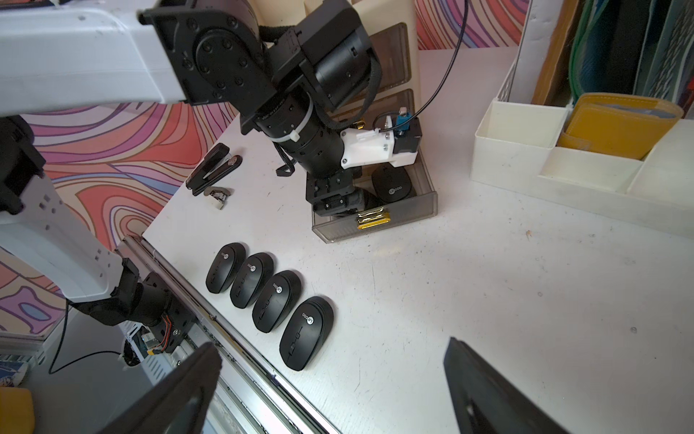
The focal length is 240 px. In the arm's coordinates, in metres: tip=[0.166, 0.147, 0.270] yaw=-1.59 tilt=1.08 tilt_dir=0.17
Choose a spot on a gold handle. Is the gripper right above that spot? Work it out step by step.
Gold handle: at (369, 219)
Where the gripper would land: (405, 378)
Offset right in the image: about -0.021 m
Offset up in the image: about 0.193 m
Image right, in the arm's axes = (cos(yaw), sin(yaw)) = (cos(-1.59), sin(-1.59)) = (-0.019, -1.000)
Image up, in the arm's axes = (-sin(yaw), cos(yaw)) = (1.000, -0.019)
Move = offset right * image right + offset up * image up = -0.021 * (-0.019, -1.000) + 0.193 * (1.000, -0.019) = (0.193, 0.017) m
New position = tip + move = (0.166, 0.147) + (0.193, 0.017) = (0.359, 0.164) m
Length of the move = sqrt(0.193^2 + 0.017^2) = 0.194 m
Lined up (within 0.02 m)? 0.194 >= 0.02, so no
